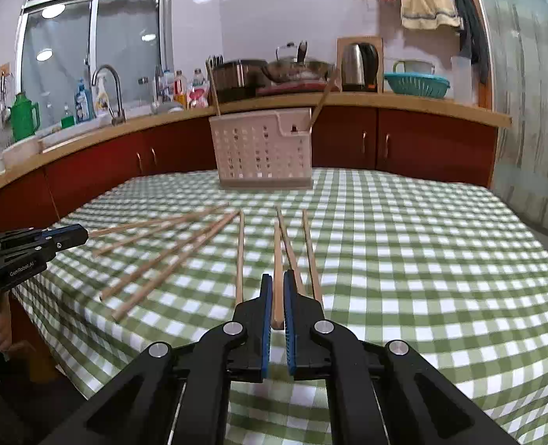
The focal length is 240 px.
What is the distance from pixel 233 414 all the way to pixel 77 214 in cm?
59.5

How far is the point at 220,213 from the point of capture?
378 millimetres

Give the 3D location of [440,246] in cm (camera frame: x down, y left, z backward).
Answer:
(3.0, -20.4, -24.3)

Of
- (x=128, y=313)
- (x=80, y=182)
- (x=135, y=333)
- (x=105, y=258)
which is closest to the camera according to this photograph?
(x=135, y=333)

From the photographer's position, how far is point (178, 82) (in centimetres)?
115.8

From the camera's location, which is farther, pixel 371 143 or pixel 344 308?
pixel 371 143

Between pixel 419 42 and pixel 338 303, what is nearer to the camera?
pixel 338 303

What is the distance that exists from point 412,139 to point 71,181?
42.41 inches

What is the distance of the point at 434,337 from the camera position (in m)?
0.141

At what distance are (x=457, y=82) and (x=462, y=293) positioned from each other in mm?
929

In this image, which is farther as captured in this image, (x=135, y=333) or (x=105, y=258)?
(x=105, y=258)

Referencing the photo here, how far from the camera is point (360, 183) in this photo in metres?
0.450

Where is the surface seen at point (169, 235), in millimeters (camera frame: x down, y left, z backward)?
(19, 151, -324)

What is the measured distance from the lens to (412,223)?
0.983 feet

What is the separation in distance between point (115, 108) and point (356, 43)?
1.313 metres

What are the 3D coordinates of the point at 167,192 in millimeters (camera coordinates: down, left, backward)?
(-66, 238, -502)

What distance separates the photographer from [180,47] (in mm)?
1226

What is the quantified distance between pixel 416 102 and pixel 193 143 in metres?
0.859

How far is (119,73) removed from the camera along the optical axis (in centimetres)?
111.3

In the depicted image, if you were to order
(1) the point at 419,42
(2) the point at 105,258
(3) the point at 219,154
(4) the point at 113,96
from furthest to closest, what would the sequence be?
(4) the point at 113,96
(1) the point at 419,42
(3) the point at 219,154
(2) the point at 105,258

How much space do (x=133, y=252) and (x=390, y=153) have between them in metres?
0.684

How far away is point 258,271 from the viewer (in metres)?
0.241

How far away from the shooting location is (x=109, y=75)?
985 millimetres
